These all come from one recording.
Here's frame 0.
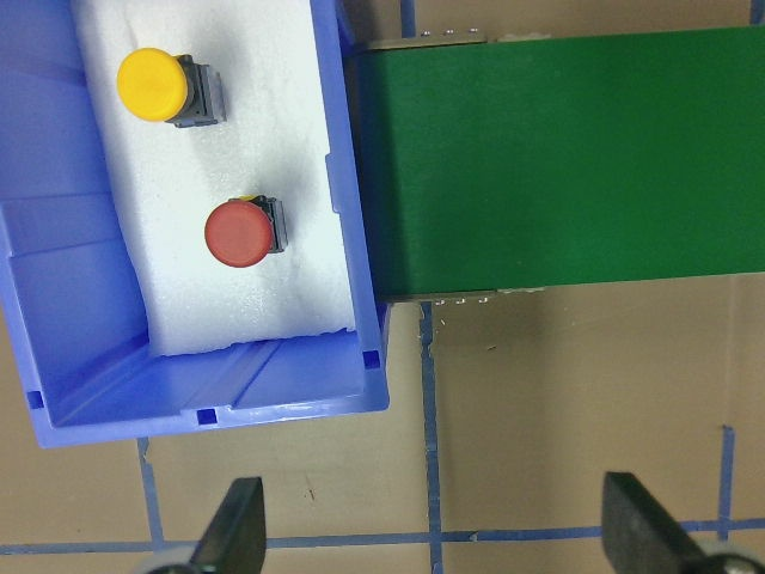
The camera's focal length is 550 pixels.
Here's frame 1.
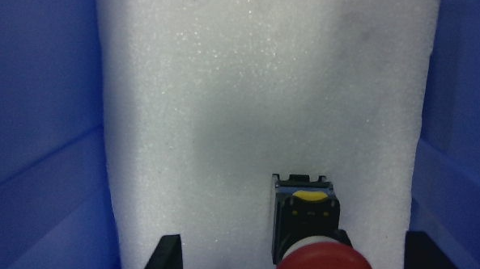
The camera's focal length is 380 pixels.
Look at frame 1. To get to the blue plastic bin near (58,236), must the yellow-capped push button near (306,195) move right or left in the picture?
left
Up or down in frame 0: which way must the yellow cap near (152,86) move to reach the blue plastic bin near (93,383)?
down
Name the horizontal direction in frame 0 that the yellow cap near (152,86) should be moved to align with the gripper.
right
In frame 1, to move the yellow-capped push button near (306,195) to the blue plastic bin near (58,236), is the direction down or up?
down
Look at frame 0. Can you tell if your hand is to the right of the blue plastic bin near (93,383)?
yep
